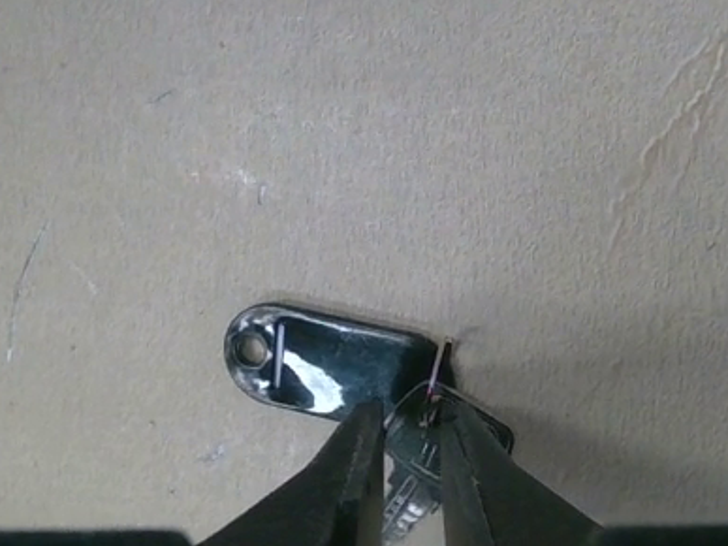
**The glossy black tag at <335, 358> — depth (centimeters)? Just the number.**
16.4

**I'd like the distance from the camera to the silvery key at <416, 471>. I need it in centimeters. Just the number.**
16.3

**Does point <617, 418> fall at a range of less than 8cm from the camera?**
No

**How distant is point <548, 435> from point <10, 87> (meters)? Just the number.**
0.135

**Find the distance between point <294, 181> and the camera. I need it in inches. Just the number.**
6.5

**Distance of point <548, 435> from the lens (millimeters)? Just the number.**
155

